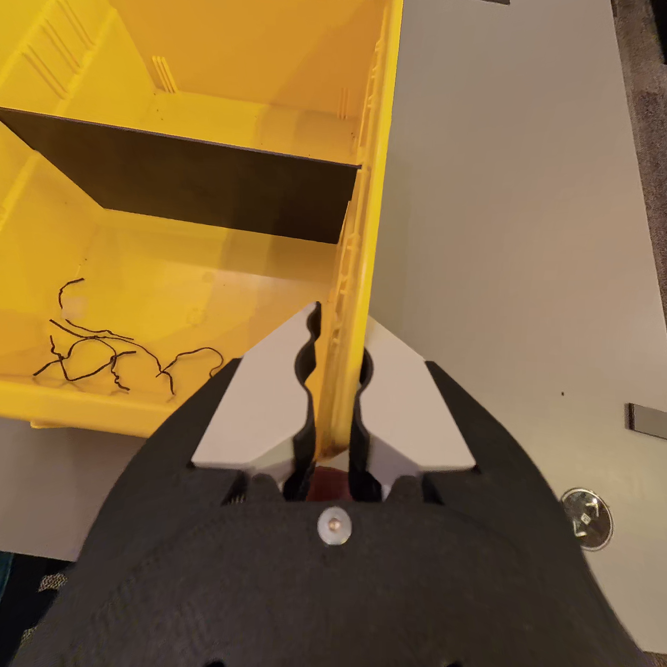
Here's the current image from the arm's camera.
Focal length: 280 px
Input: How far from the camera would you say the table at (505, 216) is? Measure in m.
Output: 0.236 metres.
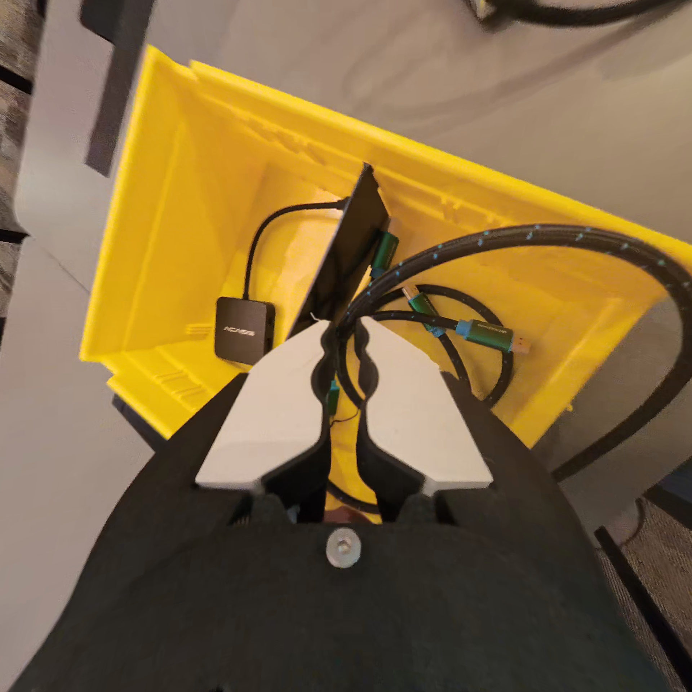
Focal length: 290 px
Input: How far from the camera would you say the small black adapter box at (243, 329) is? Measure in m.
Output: 0.272 metres.
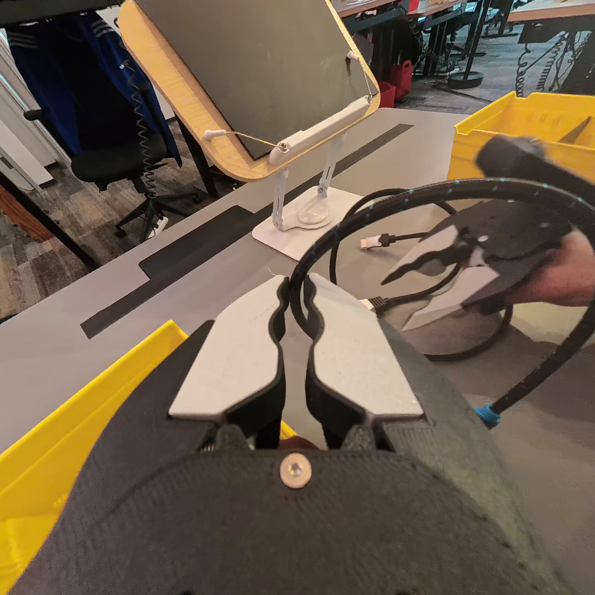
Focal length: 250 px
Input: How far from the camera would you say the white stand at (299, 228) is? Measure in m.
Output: 0.496 metres.
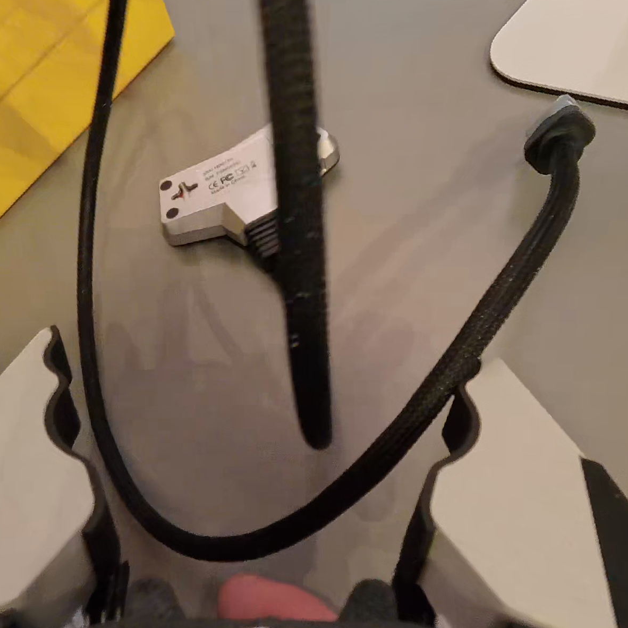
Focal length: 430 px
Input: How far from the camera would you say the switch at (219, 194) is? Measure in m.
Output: 0.221 metres.
